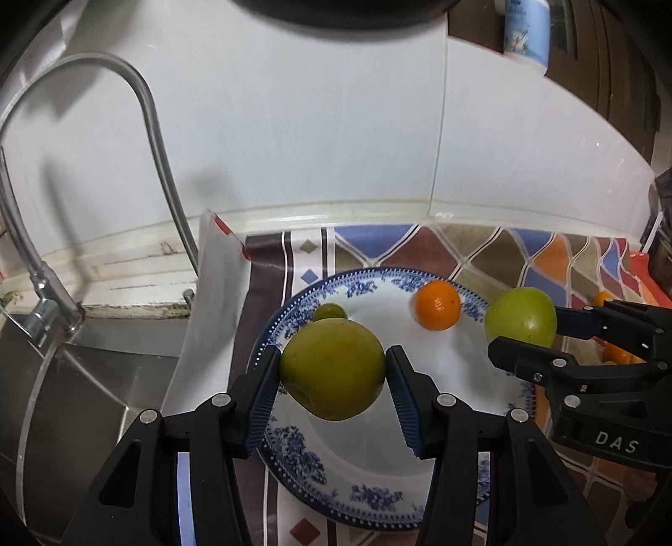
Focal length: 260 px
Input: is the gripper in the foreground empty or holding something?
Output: holding something
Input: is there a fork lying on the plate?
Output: no, there's no fork
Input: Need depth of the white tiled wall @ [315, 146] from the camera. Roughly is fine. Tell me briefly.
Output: Roughly 21 centimetres.
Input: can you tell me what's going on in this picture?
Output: black gripper jaws hold a round yellow-green fruit over a patterned plate with other fruit on it, next to a metal sink, while another gripper on the right is by a green fruit.
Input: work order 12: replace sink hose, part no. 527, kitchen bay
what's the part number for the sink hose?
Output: 527
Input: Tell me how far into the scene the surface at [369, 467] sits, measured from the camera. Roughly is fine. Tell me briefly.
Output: Roughly 13 centimetres.
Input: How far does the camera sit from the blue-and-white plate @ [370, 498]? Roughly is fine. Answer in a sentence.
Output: That's 11 centimetres.
